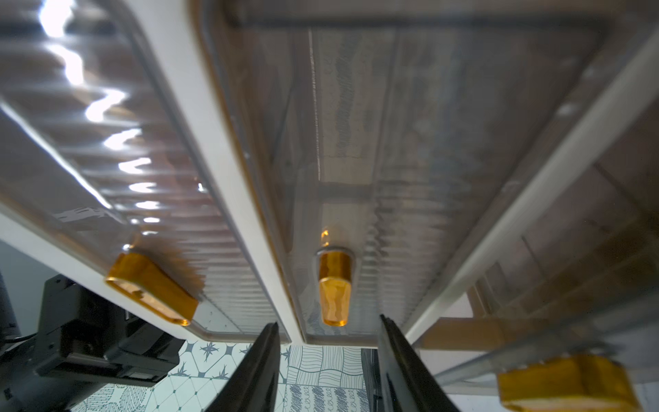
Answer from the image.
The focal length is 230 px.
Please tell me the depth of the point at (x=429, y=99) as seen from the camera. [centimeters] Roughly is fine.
5 centimeters
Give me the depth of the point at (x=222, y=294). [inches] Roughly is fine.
4 inches
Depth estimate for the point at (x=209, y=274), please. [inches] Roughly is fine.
4 inches
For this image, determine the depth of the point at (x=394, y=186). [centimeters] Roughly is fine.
6 centimeters
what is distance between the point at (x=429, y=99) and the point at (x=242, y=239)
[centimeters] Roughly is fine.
6 centimeters
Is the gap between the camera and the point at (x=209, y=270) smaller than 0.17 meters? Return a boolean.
True
